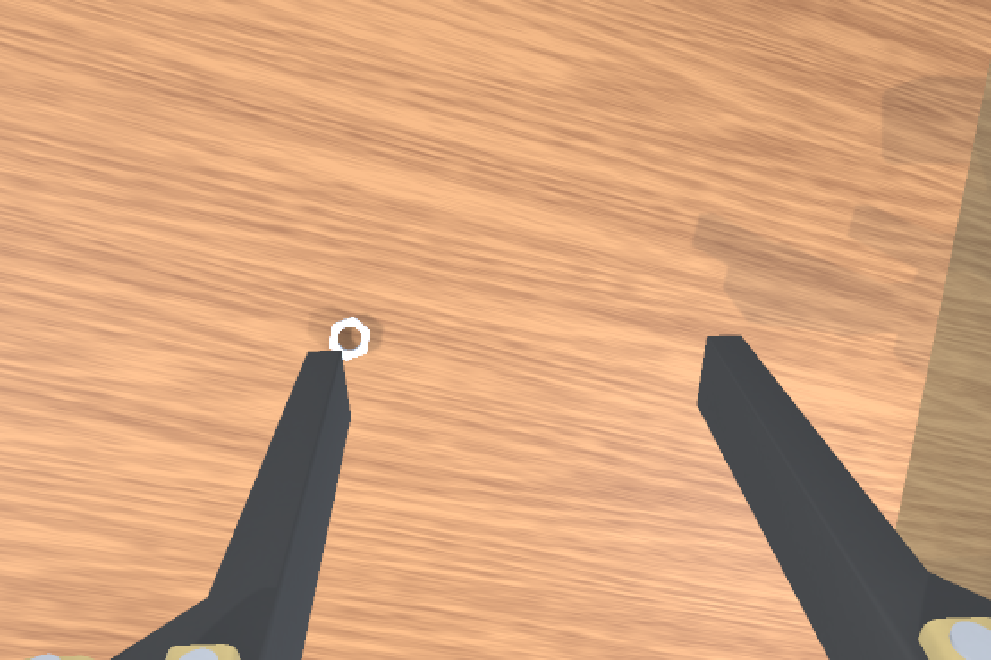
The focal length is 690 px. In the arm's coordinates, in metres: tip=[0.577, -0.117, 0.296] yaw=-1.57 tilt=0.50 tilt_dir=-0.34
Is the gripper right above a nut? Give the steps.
Nut: at (349, 351)
Going straight down, the gripper lands at: (402, 313)
Gap right in the image: about -0.029 m
Gap up in the image: about -0.017 m
Image right, in the arm's axes = (cos(yaw), sin(yaw)) = (cos(-1.57), sin(-1.57)) = (0.001, -1.000)
Image up, in the arm's axes = (-sin(yaw), cos(yaw)) = (1.000, 0.001)
Move = gap right * image right + gap up * image up = -0.029 * (0.001, -1.000) + (-0.017) * (1.000, 0.001) = (-0.017, 0.029) m
Target = tip + move = (0.577, -0.117) + (-0.017, 0.029) = (0.560, -0.088) m
Length of the move = sqrt((-0.017)^2 + 0.029^2) = 0.034 m
Lined up (within 0.02 m)? 0.034 >= 0.02, so no
